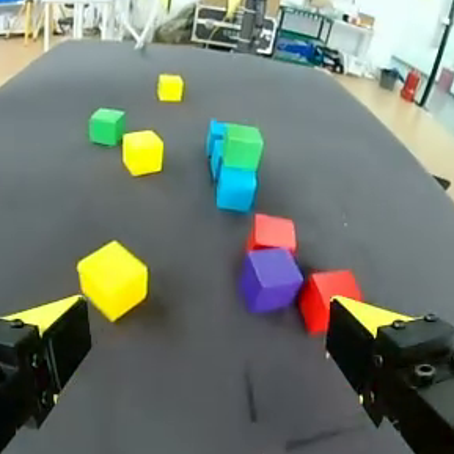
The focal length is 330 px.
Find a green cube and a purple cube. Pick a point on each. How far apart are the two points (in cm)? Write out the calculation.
Green cube: pixel (244, 140), depth ≈ 27.8 cm
Purple cube: pixel (270, 278), depth ≈ 19.8 cm
Difference in the image plane ≈ 9.6 cm
Depth difference = 27.8 - 19.8 = 8.0 cm
Straight-line distance = √(difference in the image plane² + depth difference²) = √(9.6² + 8.0²) = 12.5 cm
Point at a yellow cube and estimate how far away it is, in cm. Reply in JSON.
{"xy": [110, 274], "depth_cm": 17.8}
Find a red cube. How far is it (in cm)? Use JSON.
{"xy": [324, 286], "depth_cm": 19.8}
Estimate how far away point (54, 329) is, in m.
0.076
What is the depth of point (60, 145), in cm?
33.0
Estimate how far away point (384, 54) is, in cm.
451.2
